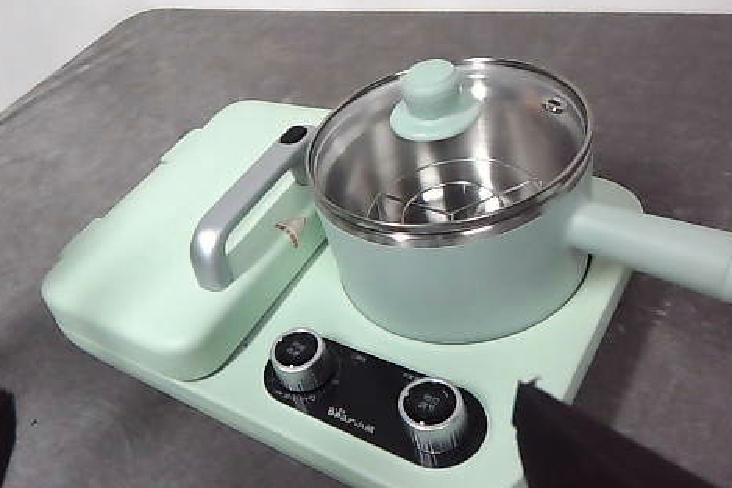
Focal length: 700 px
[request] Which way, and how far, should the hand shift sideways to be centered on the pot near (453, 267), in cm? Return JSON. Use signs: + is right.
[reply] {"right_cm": 9.8}
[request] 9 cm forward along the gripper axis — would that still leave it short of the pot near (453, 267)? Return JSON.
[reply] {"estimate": true}
